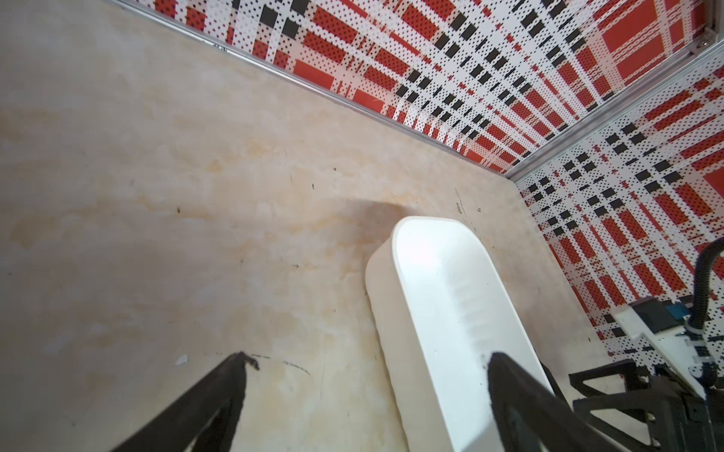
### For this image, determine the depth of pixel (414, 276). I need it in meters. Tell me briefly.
The z-distance from the camera to pixel (414, 276) is 0.316 meters.

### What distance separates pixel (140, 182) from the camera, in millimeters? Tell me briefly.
The z-distance from the camera to pixel (140, 182) is 206 millimeters.

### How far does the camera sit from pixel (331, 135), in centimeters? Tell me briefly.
Pixel (331, 135) appears at a camera distance of 39.3 centimeters.

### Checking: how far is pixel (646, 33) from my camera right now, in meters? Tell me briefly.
The depth of pixel (646, 33) is 0.500 meters.

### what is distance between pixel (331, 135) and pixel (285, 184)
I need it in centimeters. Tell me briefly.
Pixel (331, 135) and pixel (285, 184) are 14.1 centimeters apart.

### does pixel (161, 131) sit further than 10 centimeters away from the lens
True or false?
true

